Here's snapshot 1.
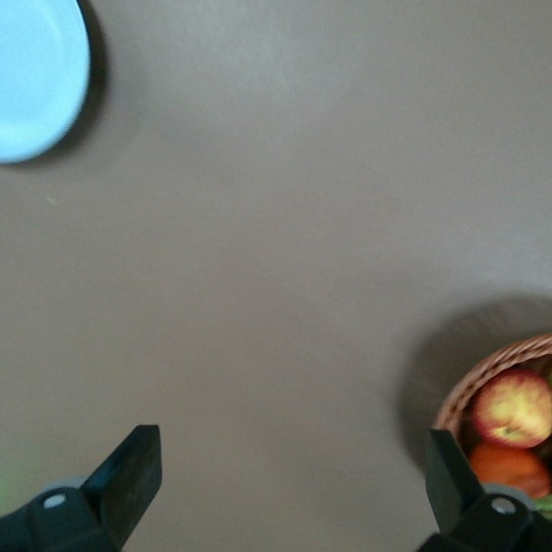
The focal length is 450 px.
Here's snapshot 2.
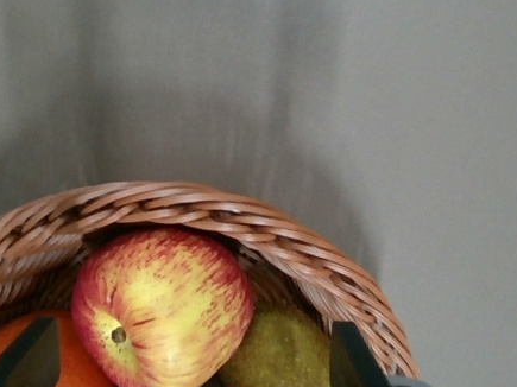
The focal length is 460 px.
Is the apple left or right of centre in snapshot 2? left
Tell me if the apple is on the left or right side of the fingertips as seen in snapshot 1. right
